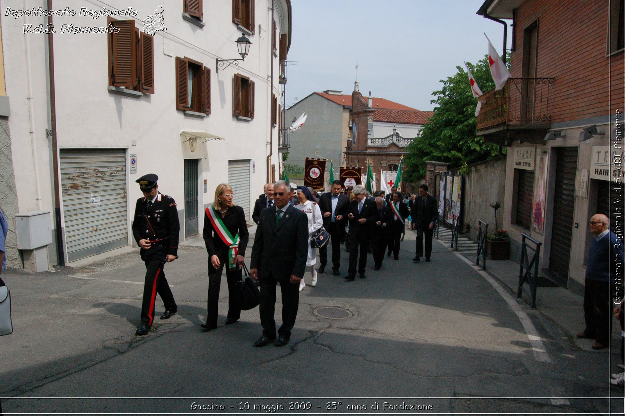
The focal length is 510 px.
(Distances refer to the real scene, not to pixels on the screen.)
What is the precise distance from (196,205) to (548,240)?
1013cm

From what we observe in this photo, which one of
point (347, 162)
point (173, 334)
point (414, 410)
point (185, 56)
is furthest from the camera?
point (347, 162)

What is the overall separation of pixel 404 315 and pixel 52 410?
15.4ft

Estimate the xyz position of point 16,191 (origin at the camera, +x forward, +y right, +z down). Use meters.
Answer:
(8.68, -5.08, -0.28)

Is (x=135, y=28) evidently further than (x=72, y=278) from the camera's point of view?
Yes

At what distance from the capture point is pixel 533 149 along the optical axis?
12875 millimetres

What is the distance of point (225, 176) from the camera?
58.9 ft

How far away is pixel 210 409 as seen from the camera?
3986 mm

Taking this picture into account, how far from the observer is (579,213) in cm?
959

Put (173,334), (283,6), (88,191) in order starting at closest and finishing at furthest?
(173,334), (88,191), (283,6)

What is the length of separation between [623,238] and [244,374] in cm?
513

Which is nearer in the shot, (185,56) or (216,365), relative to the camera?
(216,365)

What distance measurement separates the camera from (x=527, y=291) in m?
8.66

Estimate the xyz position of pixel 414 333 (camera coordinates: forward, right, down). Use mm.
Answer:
(6371, 1280, 1575)

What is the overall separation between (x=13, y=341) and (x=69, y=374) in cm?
121

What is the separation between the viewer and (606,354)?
575 centimetres

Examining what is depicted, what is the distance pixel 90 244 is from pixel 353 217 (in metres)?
5.66

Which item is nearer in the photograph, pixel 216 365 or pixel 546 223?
pixel 216 365

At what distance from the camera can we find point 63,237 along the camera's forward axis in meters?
9.77

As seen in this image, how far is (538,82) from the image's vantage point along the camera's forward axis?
1246 cm

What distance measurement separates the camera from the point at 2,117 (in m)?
8.41

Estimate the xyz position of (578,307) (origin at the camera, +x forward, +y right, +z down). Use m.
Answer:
(8.11, 4.26, 1.59)

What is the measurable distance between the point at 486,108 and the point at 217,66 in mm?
8598
